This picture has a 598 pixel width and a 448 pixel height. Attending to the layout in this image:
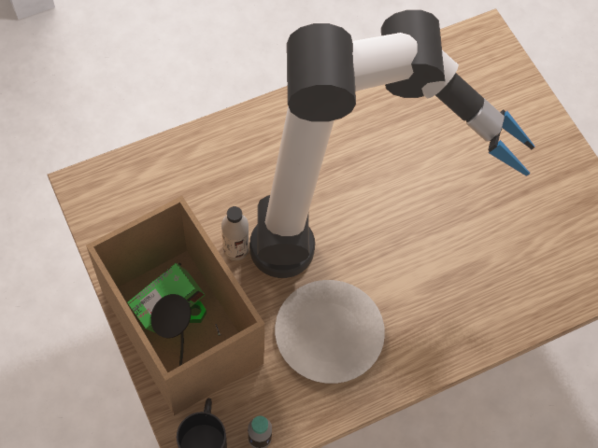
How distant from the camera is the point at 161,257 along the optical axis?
203.8 cm

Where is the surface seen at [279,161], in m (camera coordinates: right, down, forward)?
(-0.033, -0.109, 1.745)

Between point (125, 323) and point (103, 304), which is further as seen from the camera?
point (103, 304)

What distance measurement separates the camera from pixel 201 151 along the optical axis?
2192 millimetres

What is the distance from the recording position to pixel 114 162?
2.171m

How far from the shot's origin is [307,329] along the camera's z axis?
201.5 centimetres

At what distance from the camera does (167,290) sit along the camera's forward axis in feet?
6.379

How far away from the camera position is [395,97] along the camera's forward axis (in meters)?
2.276

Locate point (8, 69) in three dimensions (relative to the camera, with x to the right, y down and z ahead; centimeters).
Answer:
(-87.8, -46.8, 305.8)

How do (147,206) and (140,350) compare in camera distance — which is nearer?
(140,350)

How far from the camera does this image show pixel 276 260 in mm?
2014

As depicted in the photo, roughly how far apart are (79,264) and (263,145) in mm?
831

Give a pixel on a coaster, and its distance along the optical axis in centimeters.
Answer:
[170,315], 191.7 centimeters

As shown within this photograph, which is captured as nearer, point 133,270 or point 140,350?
point 140,350

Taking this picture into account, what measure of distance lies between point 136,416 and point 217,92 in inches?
39.96

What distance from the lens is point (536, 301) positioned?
2068 mm

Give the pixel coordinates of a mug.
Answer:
(202, 430)

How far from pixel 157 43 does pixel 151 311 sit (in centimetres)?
139.7

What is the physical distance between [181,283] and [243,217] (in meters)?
0.175
